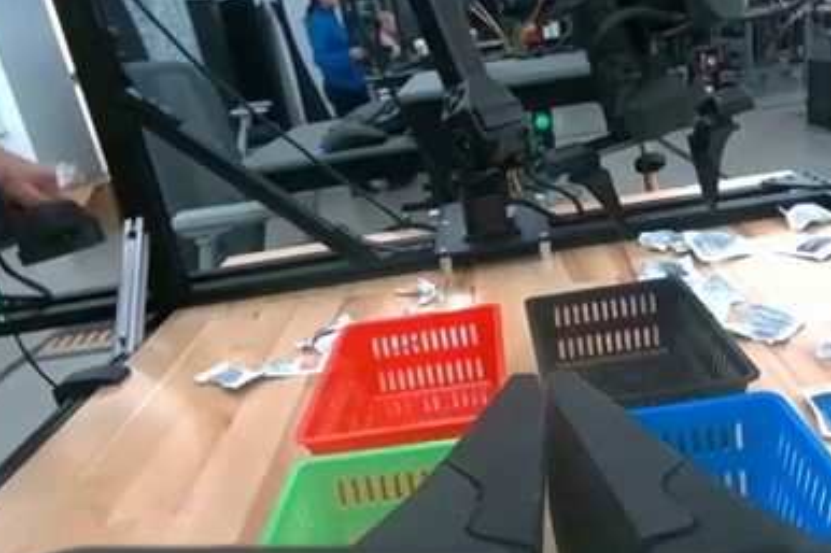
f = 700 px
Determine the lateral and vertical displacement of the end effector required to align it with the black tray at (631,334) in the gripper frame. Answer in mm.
right by 94 millimeters, down by 156 millimeters

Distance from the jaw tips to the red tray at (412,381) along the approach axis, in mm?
349 millimeters

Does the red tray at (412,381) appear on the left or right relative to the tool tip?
left

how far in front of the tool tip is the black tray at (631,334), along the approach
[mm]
358 millimeters

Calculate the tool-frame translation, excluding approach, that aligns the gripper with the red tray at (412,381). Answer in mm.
left by 63 millimeters, down by 189 millimeters

